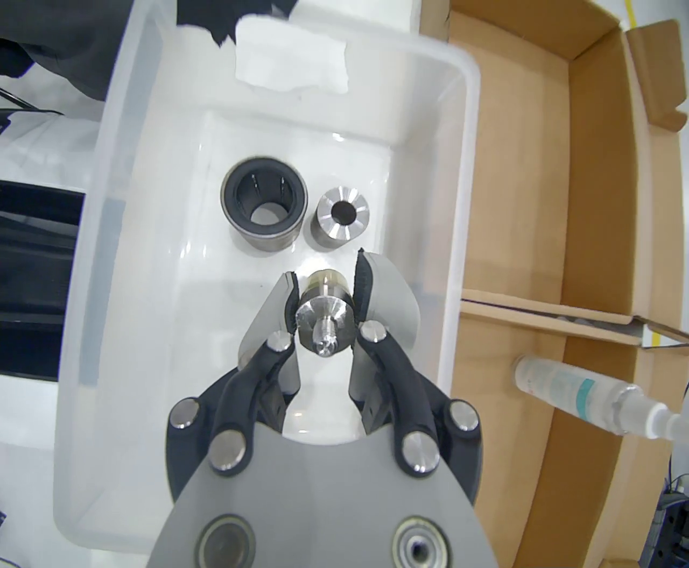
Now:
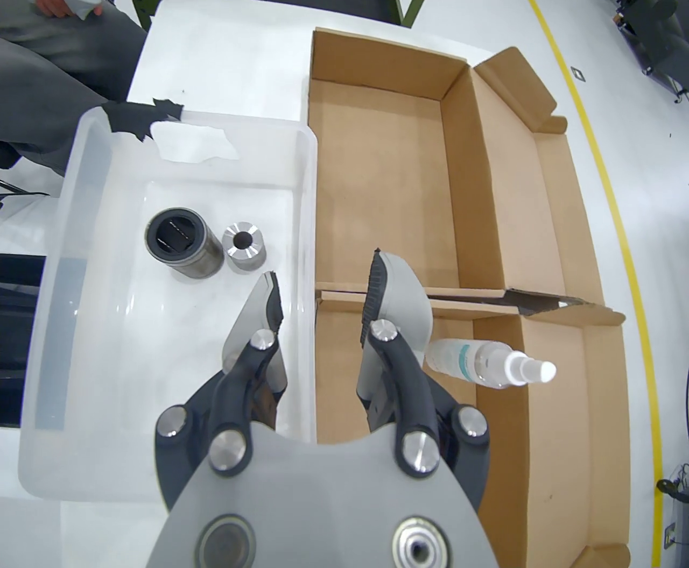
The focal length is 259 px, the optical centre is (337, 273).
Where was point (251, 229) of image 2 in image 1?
[355, 199]
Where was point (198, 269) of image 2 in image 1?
[279, 243]
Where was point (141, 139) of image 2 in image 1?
[219, 41]
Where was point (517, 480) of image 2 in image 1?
[585, 509]
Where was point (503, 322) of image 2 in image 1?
[610, 350]
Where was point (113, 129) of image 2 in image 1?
[180, 20]
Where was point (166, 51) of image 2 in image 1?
out of view
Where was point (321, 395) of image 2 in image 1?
hidden
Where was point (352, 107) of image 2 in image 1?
[472, 47]
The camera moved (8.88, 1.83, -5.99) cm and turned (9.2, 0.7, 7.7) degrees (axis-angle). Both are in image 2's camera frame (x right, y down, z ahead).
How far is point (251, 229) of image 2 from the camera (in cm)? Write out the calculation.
Same point in image 1: (355, 199)
Lens distortion: small
Corrected for the turn = (355, 199) rotated by (-9.2, -0.7, -7.7) degrees = (344, 241)
Parallax in x = 344 - 251 = 93 px
Pixels from centre = 344 - 337 = 7 px
Depth = (focal length * move right - pixels from centre * move ahead) / parallax = (259 * 8.88 - 7 * (-5.99)) / 93 = (2299.92 - (-41.93)) / 93 = 2341.85 / 93 = 25.2 cm
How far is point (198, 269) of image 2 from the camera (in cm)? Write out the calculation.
Same point in image 1: (279, 243)
Lens distortion: small
Corrected for the turn = (279, 243) rotated by (-9.2, -0.7, -7.7) degrees = (275, 293)
Parallax in x = 275 - 198 = 77 px
Pixels from centre = 275 - 337 = -62 px
Depth = (focal length * move right - pixels from centre * move ahead) / parallax = (259 * 8.88 - (-62) * (-5.99)) / 77 = (2299.92 - 371.38) / 77 = 1928.54 / 77 = 25.0 cm
